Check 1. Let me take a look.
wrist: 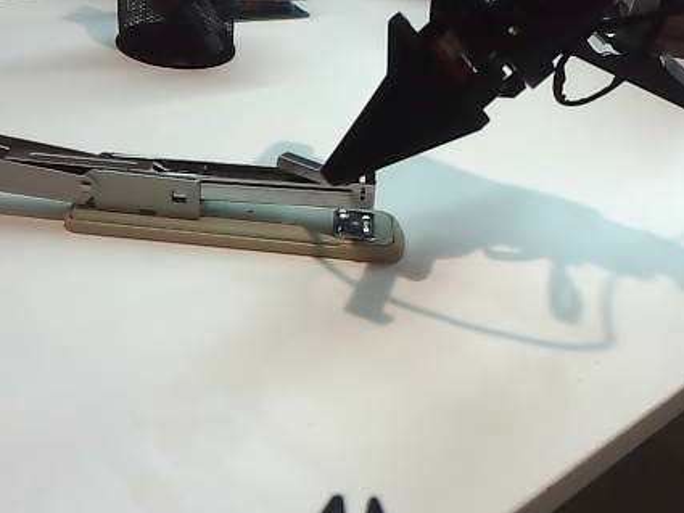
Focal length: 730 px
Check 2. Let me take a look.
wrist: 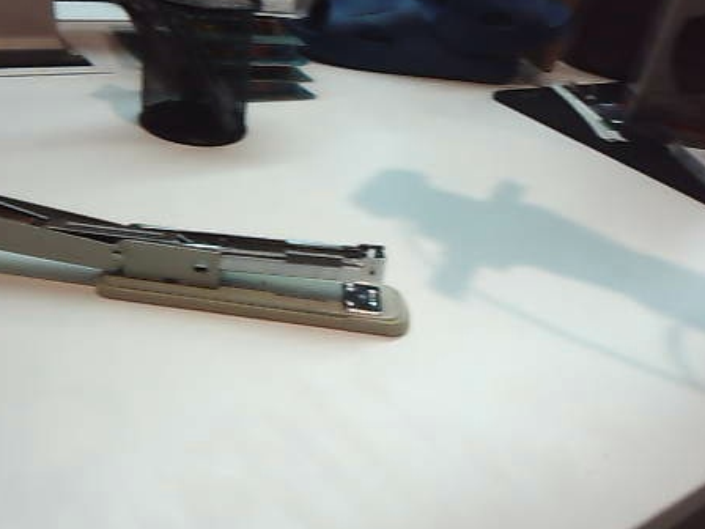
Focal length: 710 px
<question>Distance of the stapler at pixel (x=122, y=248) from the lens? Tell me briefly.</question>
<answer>35.2 cm, roughly.</answer>
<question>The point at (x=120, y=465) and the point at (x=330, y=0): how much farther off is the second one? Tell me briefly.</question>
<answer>Something like 51.8 cm.</answer>
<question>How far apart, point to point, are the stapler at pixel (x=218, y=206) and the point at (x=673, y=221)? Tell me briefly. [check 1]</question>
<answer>Best guess: 27.7 cm.</answer>
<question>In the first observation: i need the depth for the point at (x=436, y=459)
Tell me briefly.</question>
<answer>Looks like 27.5 cm.</answer>
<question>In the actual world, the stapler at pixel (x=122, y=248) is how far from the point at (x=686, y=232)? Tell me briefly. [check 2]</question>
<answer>That's roughly 41.9 cm.</answer>
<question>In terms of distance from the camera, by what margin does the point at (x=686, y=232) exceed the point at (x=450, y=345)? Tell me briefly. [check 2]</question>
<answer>The gap is 17.9 cm.</answer>
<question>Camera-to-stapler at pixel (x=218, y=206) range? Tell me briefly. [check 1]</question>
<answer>It's 37.1 cm away.</answer>
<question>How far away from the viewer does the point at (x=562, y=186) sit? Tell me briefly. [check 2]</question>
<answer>Close to 59.0 cm.</answer>
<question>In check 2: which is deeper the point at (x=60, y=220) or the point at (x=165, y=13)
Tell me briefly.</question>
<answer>The more distant is the point at (x=165, y=13).</answer>
